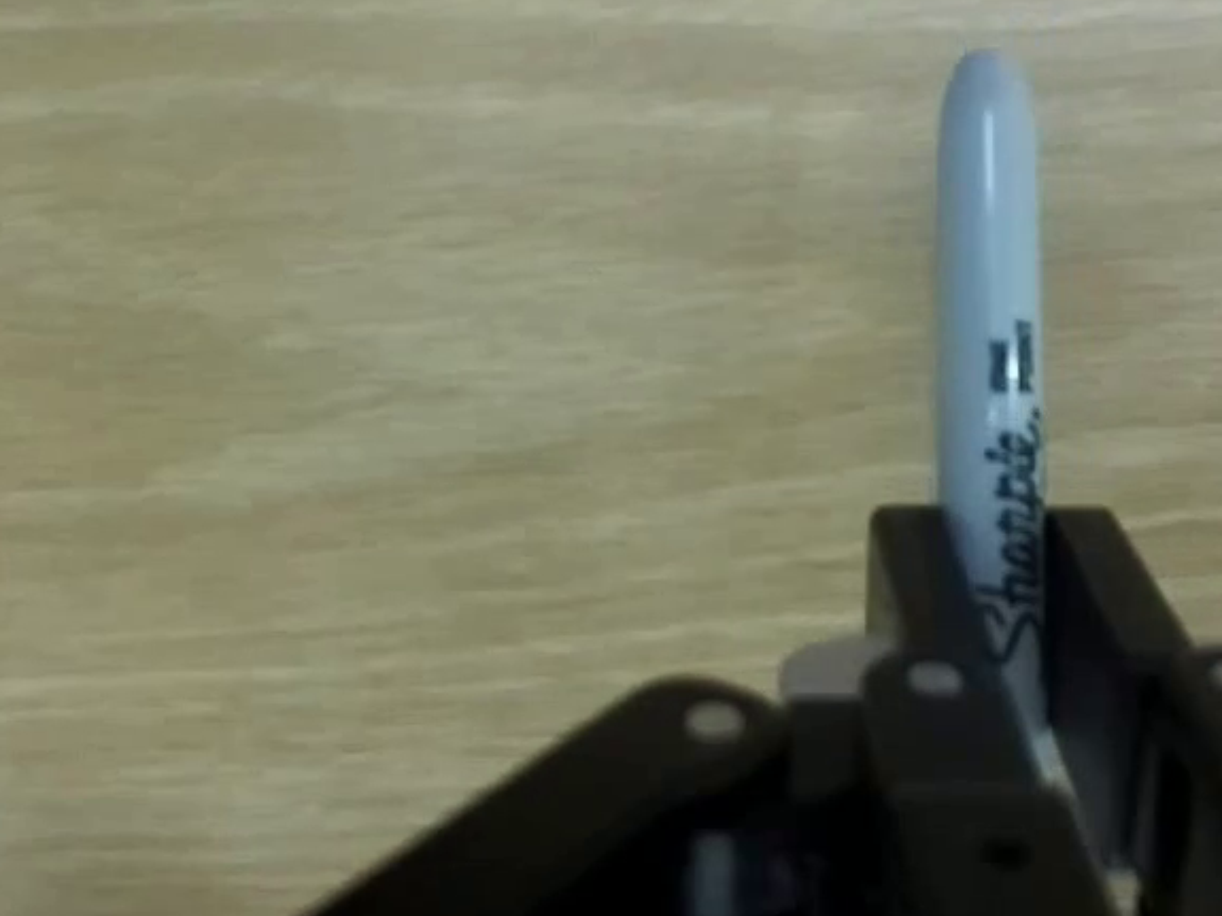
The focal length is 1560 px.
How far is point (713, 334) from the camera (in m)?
0.202
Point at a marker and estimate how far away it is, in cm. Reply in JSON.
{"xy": [985, 268], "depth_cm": 16.9}
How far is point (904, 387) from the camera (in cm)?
20.0
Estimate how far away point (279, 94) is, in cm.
20.6
